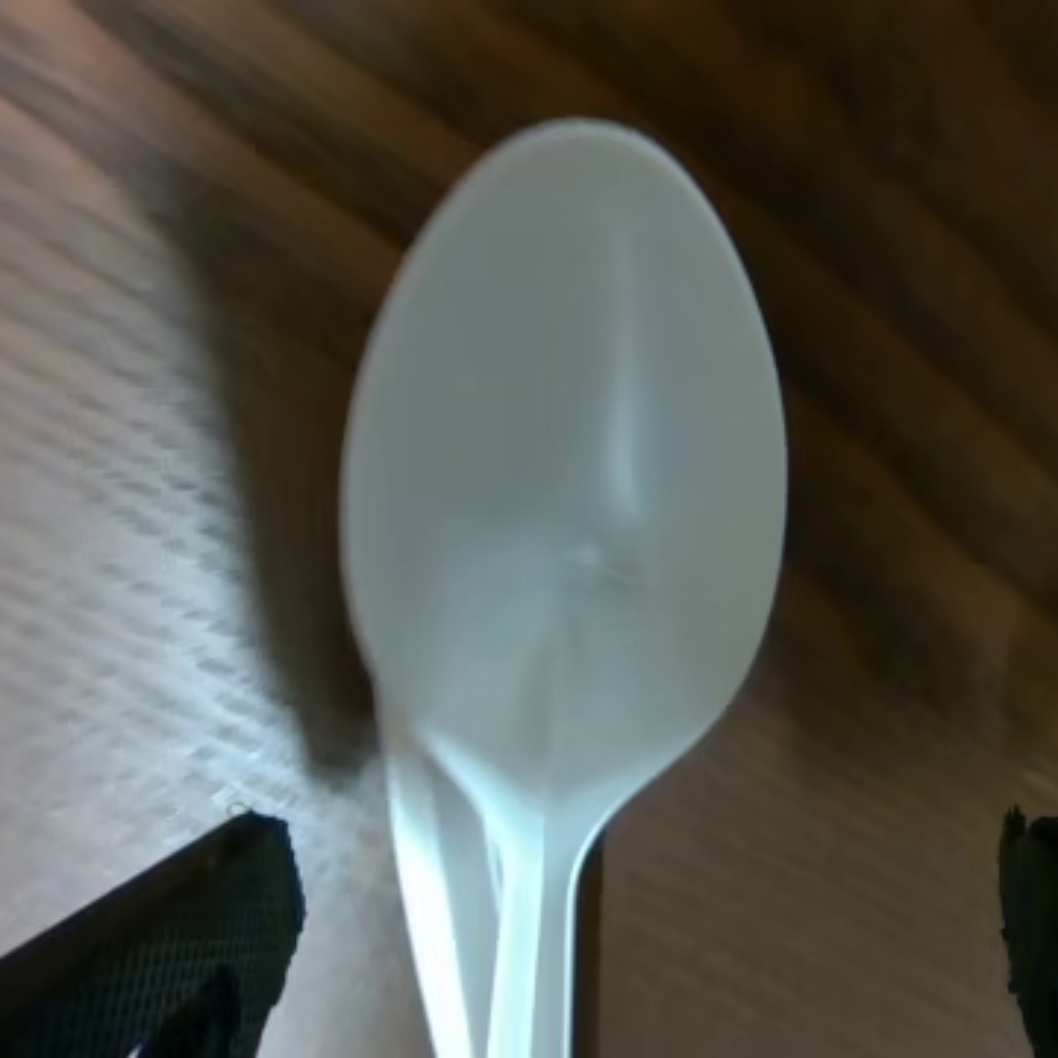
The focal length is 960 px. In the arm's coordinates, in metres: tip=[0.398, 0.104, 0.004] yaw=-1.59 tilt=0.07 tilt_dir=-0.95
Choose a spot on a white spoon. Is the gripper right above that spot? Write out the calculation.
White spoon: at (562, 436)
Going straight down, the gripper lands at: (624, 784)
Error right in the image ~ -0.006 m
Error up in the image ~ 0.043 m
Image right, in the arm's axes = (cos(yaw), sin(yaw)) = (cos(-1.59), sin(-1.59)) = (-0.019, -1.000)
Image up, in the arm's axes = (-sin(yaw), cos(yaw)) = (1.000, -0.019)
Move = error right * image right + error up * image up = -0.006 * (-0.019, -1.000) + 0.043 * (1.000, -0.019) = (0.043, 0.005) m
Target = tip + move = (0.398, 0.104) + (0.043, 0.005) = (0.441, 0.109) m
Distance to move = sqrt(0.043**2 + 0.005**2) = 0.043 m
Lined up (within 0.02 m)? 0.043 >= 0.02, so no
